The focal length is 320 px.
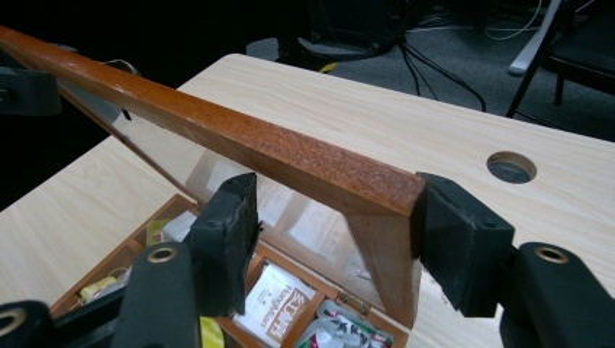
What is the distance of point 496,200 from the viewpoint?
329 mm

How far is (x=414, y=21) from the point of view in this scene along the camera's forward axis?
1.789 meters

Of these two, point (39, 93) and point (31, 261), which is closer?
point (39, 93)

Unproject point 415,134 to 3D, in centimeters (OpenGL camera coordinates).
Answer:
(14.2, 5.2, -41.2)

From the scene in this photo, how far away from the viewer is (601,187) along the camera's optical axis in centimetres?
32.1

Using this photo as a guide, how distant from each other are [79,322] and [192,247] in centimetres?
2.3

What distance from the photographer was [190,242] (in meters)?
0.069

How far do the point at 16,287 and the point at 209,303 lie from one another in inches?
16.60

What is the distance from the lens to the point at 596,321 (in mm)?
46

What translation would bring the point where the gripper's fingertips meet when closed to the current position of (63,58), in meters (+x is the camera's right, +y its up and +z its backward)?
(-0.144, 0.070, -0.061)

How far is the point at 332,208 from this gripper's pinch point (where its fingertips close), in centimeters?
2.8

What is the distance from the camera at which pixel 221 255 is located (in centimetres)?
6.9

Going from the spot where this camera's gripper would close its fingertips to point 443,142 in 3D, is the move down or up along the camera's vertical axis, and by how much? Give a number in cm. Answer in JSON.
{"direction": "up", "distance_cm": 4.5}

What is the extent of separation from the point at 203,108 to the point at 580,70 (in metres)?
1.052

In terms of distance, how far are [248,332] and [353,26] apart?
1.730 m

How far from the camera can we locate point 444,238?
0.246ft

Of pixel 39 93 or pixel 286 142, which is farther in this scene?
pixel 39 93

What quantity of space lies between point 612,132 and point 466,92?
0.533m

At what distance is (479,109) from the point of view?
1.341 meters

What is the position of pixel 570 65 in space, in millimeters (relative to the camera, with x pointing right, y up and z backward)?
(692, 282, -821)

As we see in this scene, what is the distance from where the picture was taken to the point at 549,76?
1.412m

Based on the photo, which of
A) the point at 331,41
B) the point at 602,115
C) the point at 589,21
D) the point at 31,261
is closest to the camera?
the point at 31,261

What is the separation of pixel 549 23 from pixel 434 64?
568mm

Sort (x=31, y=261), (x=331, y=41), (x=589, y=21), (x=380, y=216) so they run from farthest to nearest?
(x=331, y=41) → (x=589, y=21) → (x=31, y=261) → (x=380, y=216)

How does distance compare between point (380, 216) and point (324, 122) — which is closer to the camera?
point (380, 216)

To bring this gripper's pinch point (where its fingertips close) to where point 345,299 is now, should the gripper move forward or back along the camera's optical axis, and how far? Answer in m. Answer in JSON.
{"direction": "forward", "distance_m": 0.121}

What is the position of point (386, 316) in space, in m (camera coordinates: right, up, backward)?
(0.056, -0.102, -0.223)
